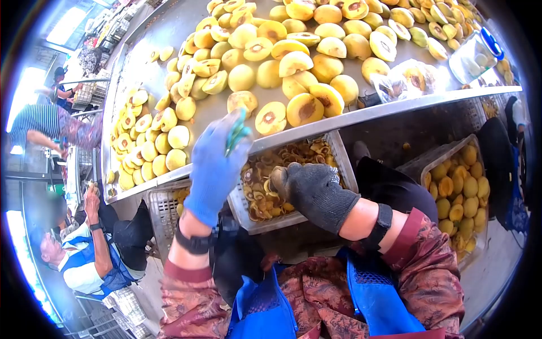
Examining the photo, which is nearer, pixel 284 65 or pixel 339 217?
pixel 339 217

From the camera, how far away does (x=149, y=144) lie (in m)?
0.424

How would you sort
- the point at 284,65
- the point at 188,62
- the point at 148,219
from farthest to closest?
the point at 148,219 → the point at 188,62 → the point at 284,65

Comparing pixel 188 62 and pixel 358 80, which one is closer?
pixel 358 80

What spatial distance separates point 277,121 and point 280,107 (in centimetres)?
3.1

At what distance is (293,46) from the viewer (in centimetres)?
27.2

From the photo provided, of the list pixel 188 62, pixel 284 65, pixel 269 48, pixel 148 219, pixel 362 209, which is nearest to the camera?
pixel 362 209

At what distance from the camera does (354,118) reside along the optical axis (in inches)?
9.98

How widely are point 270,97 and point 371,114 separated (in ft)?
0.691

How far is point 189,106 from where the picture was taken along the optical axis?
0.389 metres

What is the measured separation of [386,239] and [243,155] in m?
0.226

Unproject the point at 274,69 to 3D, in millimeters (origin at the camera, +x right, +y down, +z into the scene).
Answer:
(9, -203, 323)

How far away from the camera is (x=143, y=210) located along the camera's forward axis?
1.942 ft

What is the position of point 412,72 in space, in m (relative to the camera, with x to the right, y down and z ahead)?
(0.284, -0.189, 0.221)

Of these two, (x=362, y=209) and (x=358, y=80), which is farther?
(x=358, y=80)

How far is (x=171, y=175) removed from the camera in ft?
1.180

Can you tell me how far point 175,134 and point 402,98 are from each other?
516 mm

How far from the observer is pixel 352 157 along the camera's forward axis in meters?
0.634

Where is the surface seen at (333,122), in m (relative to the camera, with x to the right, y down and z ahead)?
(0.102, -0.072, 0.262)

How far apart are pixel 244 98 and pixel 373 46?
0.301m

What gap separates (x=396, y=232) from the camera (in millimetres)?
172

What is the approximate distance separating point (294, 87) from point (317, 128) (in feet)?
0.311

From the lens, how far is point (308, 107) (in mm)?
287
